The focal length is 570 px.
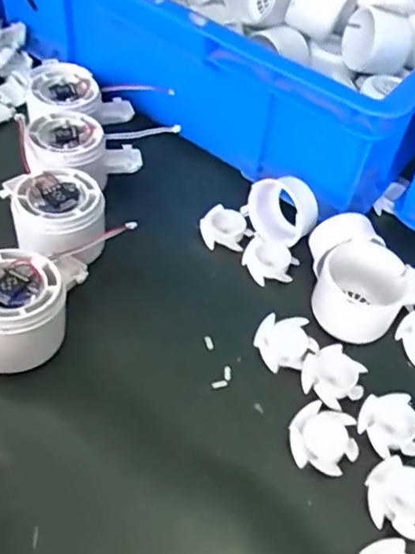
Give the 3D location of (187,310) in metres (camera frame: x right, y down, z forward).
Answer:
(-0.013, 0.023, 0.400)

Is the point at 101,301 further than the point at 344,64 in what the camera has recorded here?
No

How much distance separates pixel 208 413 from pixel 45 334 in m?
0.106

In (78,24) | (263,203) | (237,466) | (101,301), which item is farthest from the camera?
(78,24)

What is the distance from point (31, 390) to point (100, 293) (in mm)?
77

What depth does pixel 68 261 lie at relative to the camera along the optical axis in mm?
384

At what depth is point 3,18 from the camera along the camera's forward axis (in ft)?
1.871

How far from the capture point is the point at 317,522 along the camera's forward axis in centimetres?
31.8

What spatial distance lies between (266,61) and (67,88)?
6.57 inches

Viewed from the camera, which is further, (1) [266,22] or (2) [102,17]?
(1) [266,22]

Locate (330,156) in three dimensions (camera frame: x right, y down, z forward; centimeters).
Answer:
(9.4, -9.2, 42.9)

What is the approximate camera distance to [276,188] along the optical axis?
1.457 ft

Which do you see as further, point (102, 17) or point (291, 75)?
point (102, 17)

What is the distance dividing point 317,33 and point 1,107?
31.3 centimetres

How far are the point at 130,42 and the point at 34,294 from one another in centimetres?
30.6

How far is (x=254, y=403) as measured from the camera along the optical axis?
0.360m

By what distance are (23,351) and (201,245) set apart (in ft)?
0.508

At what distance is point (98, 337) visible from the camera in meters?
0.374

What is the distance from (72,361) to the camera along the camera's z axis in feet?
1.200

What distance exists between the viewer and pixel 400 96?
38.7 cm

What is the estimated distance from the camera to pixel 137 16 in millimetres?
477

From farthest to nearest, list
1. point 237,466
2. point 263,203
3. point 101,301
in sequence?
1. point 263,203
2. point 101,301
3. point 237,466

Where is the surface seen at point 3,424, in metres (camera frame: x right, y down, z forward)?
(-0.115, 0.083, 0.346)
